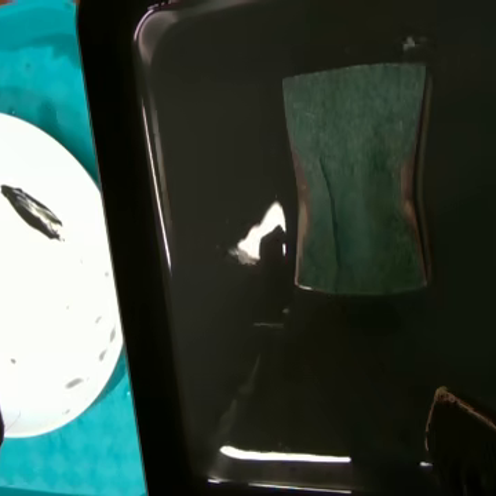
How much reach is still needed along the approach axis to get level with the green sponge near (357, 179) in centimeters? No need to be exact.

roughly 11 cm

Should the TCP slide left or right to align with the green sponge near (357, 179)?

right

